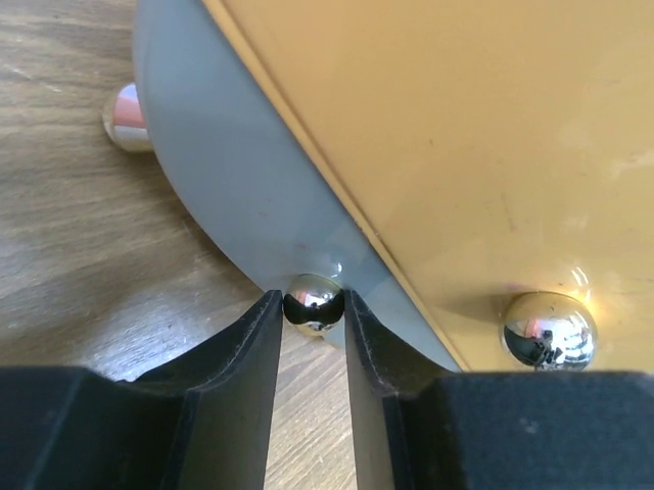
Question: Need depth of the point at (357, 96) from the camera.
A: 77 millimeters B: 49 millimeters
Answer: A

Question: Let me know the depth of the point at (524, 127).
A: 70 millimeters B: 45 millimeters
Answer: A

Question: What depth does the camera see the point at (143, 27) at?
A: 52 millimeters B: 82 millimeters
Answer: B

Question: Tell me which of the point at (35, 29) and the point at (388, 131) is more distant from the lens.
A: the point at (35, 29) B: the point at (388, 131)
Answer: A

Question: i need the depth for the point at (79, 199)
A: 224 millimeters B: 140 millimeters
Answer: B

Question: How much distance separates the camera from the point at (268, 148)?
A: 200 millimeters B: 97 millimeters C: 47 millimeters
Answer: B

